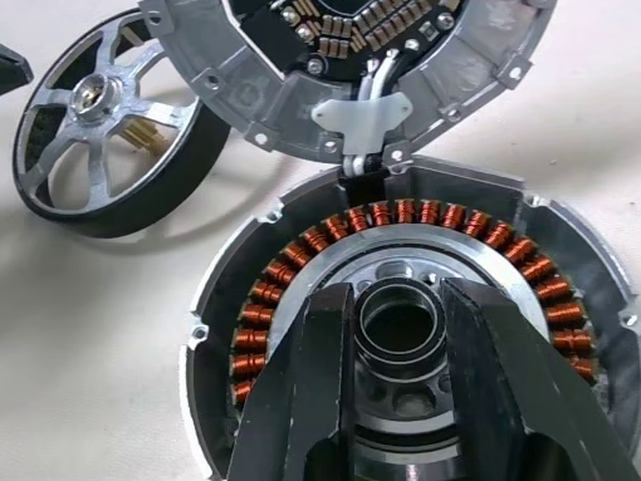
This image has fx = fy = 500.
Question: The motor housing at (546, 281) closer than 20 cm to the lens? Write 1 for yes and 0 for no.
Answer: 1

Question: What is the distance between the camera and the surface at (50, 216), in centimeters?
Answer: 16.8 cm.

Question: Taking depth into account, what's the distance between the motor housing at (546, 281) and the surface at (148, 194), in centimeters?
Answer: 12.0 cm.

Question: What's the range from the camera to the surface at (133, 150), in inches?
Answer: 7.6 in.

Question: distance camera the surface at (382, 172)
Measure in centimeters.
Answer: 12.1 cm.

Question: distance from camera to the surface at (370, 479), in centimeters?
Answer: 8.7 cm.

